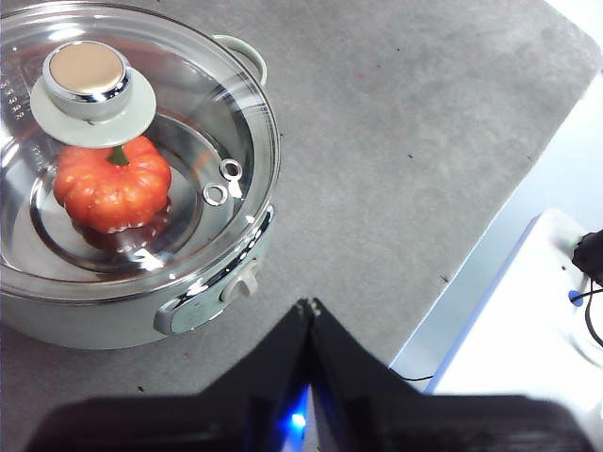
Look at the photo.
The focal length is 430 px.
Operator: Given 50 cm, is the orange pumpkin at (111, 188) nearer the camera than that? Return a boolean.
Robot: True
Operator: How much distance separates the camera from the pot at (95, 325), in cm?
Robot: Its depth is about 28.1 cm.
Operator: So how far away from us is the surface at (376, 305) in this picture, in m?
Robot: About 0.436 m from the camera.
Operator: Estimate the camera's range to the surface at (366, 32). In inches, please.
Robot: I'd say 24.4 in.
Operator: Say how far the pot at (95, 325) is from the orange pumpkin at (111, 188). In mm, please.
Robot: My estimate is 99 mm.
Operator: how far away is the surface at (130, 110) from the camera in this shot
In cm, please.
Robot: 27.0 cm.
